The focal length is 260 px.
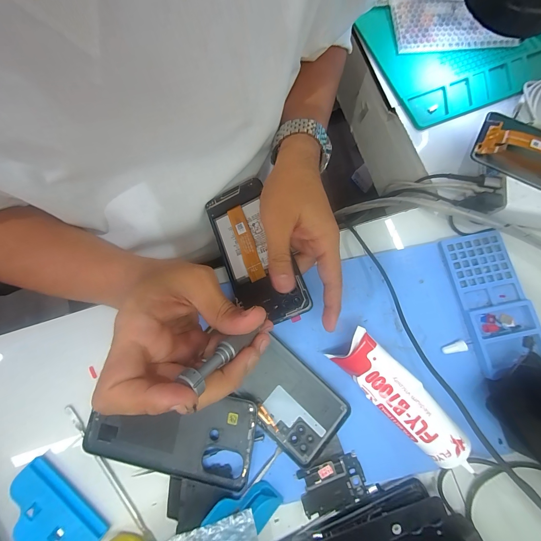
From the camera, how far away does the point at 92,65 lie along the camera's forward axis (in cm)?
15.4

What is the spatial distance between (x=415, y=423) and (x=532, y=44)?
51.4 cm

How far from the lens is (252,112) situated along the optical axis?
0.24 metres

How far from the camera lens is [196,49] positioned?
0.17 meters

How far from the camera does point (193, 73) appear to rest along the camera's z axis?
0.19m

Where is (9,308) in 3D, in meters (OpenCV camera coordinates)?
(-1.056, 0.150, 1.032)

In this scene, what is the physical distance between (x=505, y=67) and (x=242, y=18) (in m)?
0.39

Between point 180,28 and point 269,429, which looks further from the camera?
point 269,429

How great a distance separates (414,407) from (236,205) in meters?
0.27

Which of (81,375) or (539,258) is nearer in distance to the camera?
(539,258)

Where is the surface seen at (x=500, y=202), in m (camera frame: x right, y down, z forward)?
(0.247, -0.075, 0.289)

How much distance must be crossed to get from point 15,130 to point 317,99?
0.27m

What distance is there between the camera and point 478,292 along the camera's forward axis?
30.0 cm

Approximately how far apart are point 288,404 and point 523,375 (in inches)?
9.12

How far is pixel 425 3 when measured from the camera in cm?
35.0

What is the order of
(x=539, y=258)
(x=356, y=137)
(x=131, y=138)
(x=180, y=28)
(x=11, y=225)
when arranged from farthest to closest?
1. (x=356, y=137)
2. (x=539, y=258)
3. (x=11, y=225)
4. (x=131, y=138)
5. (x=180, y=28)

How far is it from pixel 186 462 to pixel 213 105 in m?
0.33

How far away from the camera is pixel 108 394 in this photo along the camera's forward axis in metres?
0.14

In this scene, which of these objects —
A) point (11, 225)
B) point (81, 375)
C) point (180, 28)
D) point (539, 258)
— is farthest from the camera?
point (81, 375)

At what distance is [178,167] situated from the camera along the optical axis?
0.880 ft

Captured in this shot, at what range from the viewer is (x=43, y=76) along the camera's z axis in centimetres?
15.1

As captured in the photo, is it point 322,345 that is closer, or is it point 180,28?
point 180,28

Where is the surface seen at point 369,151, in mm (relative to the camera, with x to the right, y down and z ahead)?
(163, -198, 434)
